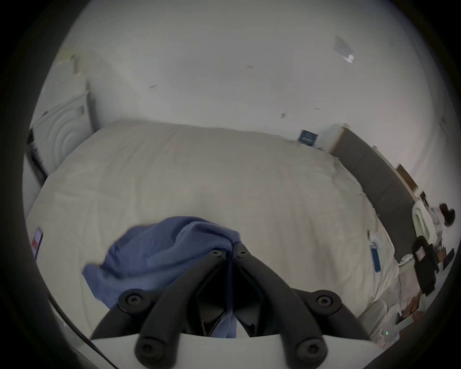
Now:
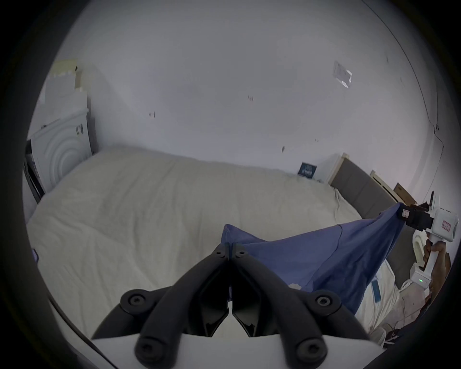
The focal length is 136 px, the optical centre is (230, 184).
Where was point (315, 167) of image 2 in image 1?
[316, 135]
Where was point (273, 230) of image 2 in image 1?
[272, 186]
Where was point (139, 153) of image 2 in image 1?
[140, 125]
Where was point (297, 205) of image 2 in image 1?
[296, 166]
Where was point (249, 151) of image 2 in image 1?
[248, 118]
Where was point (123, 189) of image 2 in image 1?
[126, 155]
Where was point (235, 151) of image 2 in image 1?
[234, 117]
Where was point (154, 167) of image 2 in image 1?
[155, 135]
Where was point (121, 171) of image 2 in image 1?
[124, 141]
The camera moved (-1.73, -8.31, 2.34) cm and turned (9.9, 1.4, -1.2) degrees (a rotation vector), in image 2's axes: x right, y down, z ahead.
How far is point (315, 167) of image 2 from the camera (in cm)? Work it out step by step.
In image 1: (316, 135)
Lens distortion: too large to triangulate
Depth ≈ 106.9 cm
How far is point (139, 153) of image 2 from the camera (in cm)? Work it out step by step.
In image 1: (140, 125)
Lens distortion: too large to triangulate
Depth ≈ 79.5 cm
